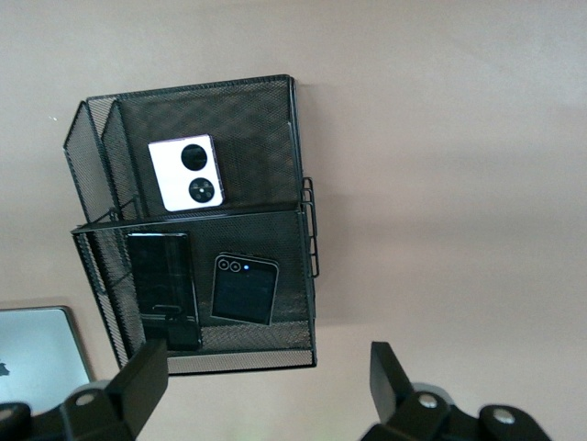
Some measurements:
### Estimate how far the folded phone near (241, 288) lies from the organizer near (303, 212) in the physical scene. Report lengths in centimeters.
11.7 cm

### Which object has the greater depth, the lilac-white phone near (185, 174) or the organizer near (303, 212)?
the lilac-white phone

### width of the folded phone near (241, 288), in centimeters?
7.1 cm

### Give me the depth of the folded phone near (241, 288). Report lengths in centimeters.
40.9 cm

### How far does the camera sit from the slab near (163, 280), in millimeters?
415 mm

